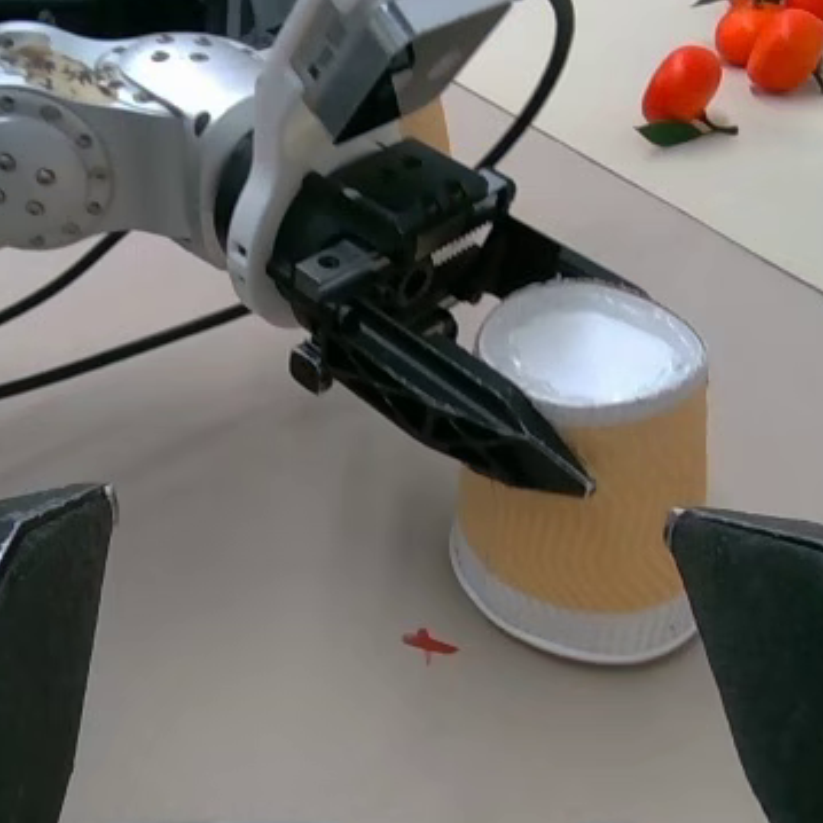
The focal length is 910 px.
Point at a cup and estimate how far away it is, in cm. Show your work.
Position in the image: (576, 576)
Endpoints: (565, 657), (599, 285)
Size in pixels = √((599 - 565)² + (657 - 285)²) = 374 px
Actual size ≈ 10.2 cm
Depth = focal length × actual size / size in pixels = 910 × 10.2 / 374 = 24.8 cm
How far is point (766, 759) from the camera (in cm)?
8.3
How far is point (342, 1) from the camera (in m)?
0.195
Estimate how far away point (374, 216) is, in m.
0.244
